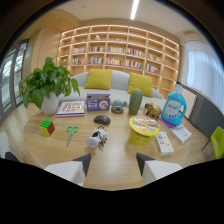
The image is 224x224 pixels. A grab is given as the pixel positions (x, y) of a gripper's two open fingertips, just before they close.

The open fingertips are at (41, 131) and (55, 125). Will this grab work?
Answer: Yes

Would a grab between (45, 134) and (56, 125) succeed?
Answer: Yes

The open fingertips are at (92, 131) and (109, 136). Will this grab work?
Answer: Yes

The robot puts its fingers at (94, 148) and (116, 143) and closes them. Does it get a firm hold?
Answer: No

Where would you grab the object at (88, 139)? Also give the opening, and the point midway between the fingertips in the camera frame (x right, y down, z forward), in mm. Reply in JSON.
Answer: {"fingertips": [[88, 134], [107, 139]], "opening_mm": 88, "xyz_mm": [-61, 104, 358]}

